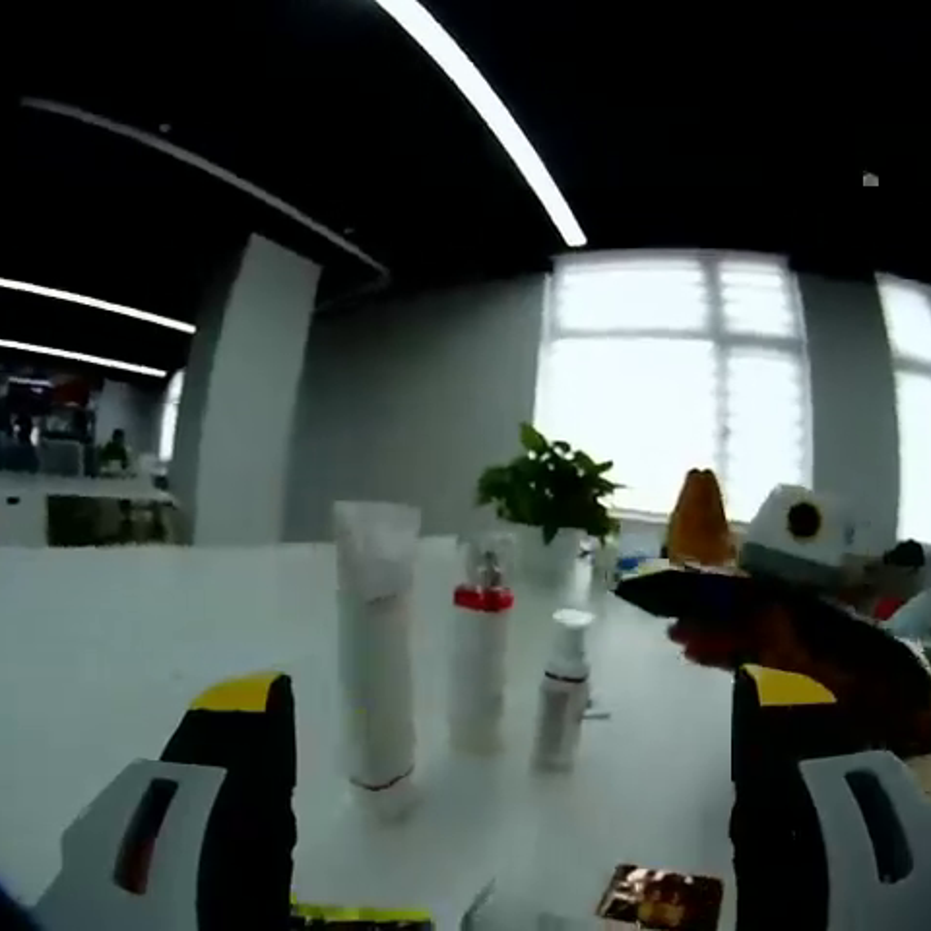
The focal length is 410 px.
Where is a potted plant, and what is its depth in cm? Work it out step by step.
Pixel: (549, 489)
Opposite edges: (505, 464), (600, 541)
Span in the image = √((600 − 505)² + (541 − 464)²) = 122 px
Real span ≈ 30.9 cm
Depth = focal length × real span / span in the image = 410 × 30.9 / 122 = 103.8 cm
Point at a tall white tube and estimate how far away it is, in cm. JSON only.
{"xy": [377, 534], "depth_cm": 18.2}
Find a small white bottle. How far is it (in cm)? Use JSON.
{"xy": [567, 677], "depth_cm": 25.2}
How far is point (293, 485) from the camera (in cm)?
342.4
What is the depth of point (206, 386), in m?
2.016
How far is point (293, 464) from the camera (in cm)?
343.5
